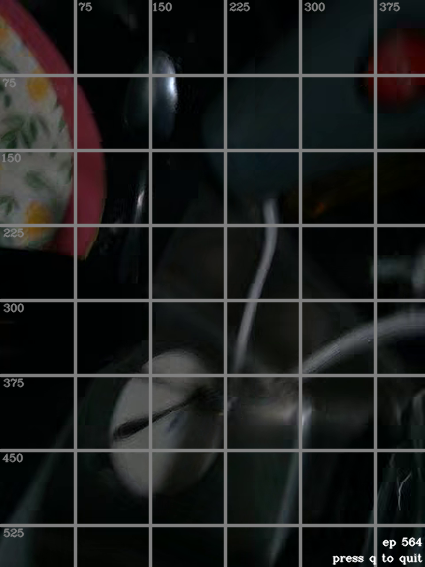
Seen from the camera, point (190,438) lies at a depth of 46 centimetres.
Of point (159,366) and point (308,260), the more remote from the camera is point (159,366).
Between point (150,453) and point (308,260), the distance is 29 centimetres.
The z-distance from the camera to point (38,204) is 19 centimetres.
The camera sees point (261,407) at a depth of 54 centimetres.
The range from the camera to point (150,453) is 42 centimetres.
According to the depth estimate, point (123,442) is 40 centimetres from the camera.
